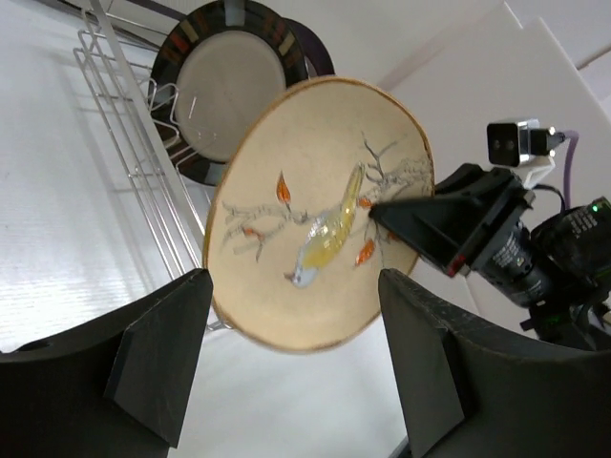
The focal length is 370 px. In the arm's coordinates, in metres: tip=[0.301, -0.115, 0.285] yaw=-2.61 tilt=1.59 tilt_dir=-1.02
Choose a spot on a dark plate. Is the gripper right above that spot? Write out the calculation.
Dark plate: at (217, 18)
Going straight down, the gripper lands at: (42, 409)
Gap right in the image ≈ -0.034 m, after correcting for the viewing angle (in raw pixels, the point is right of the landing spot)
Gap up in the image ≈ 0.397 m
Image right, in the arm's axes = (cos(yaw), sin(yaw)) = (cos(-2.61), sin(-2.61)) = (-0.862, -0.507)
Image up, in the arm's axes = (-sin(yaw), cos(yaw)) = (0.507, -0.862)
Move = gap right × image right + gap up × image up = -0.034 × (-0.862, -0.507) + 0.397 × (0.507, -0.862) = (0.231, -0.325) m
Target = tip + move = (0.301, -0.115) + (0.231, -0.325) = (0.532, -0.440) m
Length of the move = √(0.231² + (-0.325)²) = 0.399 m
Lined up (within 0.02 m)? 0.399 ≥ 0.02, so no
